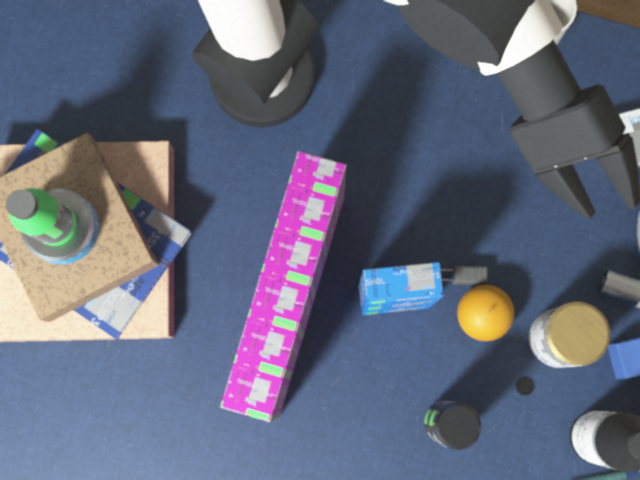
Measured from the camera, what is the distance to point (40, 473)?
1.243 metres

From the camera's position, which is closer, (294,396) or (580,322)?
(580,322)

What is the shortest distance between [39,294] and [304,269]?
0.327m

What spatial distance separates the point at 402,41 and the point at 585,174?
29.7cm

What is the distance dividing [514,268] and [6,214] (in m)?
0.633

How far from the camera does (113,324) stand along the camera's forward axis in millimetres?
1207

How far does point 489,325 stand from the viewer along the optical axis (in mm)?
1205

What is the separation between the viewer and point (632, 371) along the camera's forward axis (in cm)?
121.2

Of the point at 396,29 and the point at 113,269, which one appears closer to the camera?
the point at 113,269

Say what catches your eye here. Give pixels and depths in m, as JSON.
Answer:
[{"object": "coin", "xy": [524, 386], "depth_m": 1.252}]

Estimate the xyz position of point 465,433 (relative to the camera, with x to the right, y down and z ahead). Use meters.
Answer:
(0.163, 0.217, 1.114)

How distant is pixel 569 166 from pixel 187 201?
539 millimetres

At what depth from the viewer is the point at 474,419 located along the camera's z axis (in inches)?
43.96

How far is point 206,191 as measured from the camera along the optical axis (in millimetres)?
1295

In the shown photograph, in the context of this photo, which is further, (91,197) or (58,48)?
(58,48)

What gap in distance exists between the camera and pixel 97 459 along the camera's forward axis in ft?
4.085

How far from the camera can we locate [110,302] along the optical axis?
47.68 inches

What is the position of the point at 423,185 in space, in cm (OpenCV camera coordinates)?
(13.5, -7.1, 129.3)
